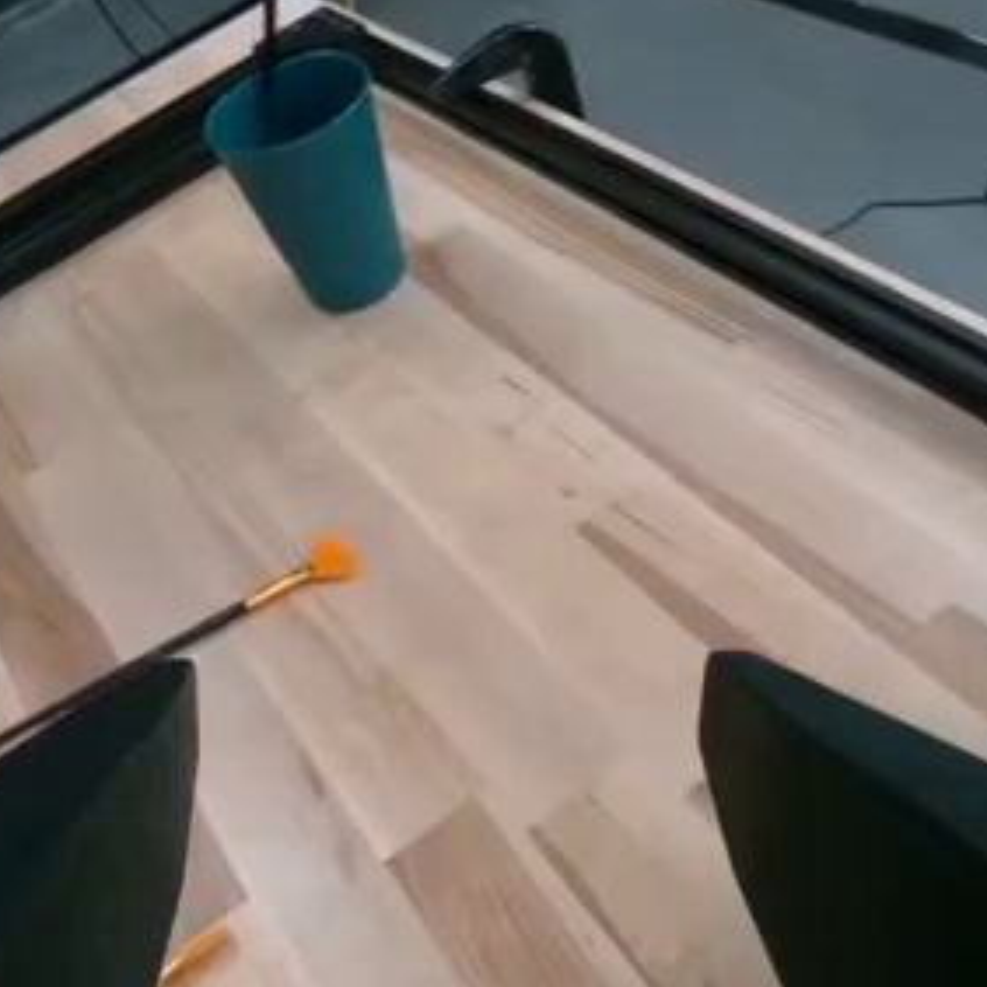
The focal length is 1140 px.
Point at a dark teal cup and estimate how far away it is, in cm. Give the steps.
Location: (320, 96)
Endpoints: (280, 65), (327, 309)
Apparent size = √((327 − 280)² + (309 − 65)²) = 248 px
Real size ≈ 12.1 cm
Depth = focal length × real size ÷ apparent size = 1140 × 12.1 ÷ 248 = 55.6 cm
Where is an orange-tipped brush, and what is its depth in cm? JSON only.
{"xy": [327, 568], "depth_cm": 47.3}
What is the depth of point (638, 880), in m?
0.351
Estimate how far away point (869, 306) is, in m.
0.460
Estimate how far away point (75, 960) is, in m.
0.072
